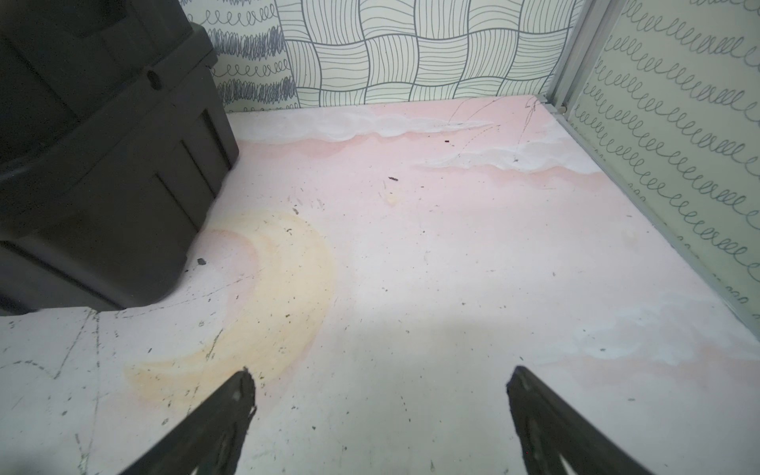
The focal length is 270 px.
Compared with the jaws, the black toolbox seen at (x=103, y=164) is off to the left.
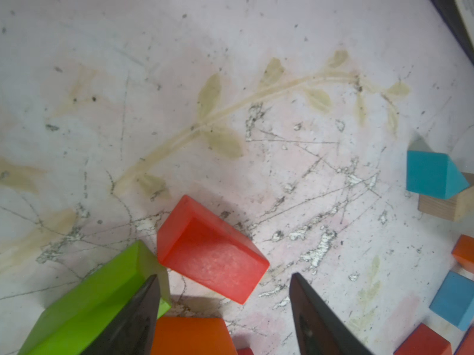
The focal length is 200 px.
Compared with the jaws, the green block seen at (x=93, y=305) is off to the left.
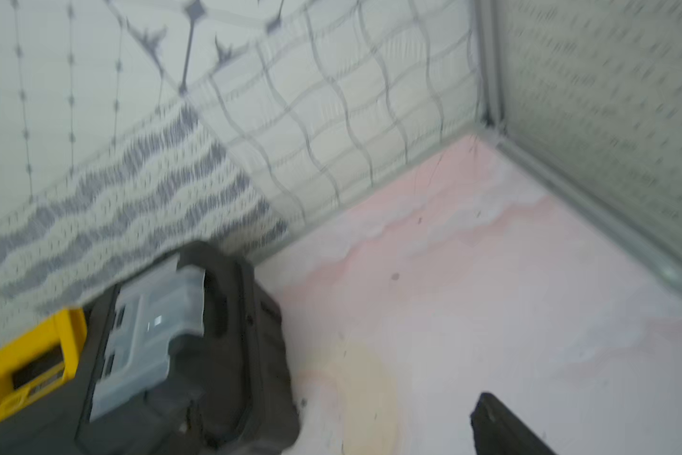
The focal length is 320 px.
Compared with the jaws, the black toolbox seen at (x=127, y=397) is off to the left.
